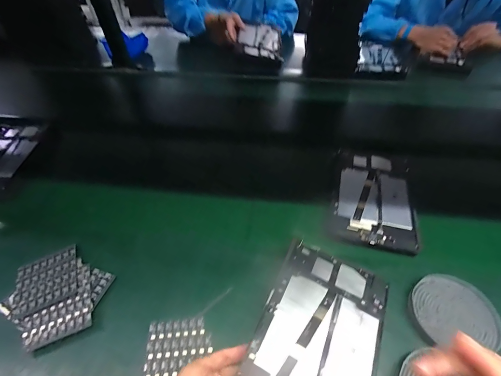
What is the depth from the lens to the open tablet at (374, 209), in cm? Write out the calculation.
Edge pixels: (374, 155), (374, 247)
Physical size across the view ≈ 18.6 cm
Size in the image = 247 − 155 = 92 px
Focal length ≈ 280 px
Depth = focal length × physical size ÷ size in the image = 280 × 18.6 ÷ 92 = 56.6 cm
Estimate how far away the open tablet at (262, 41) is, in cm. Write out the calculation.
Edge pixels: (235, 44), (281, 44)
Physical size across the view ≈ 15.2 cm
Size in the image = 281 − 235 = 46 px
Depth = focal length × physical size ÷ size in the image = 280 × 15.2 ÷ 46 = 92.5 cm
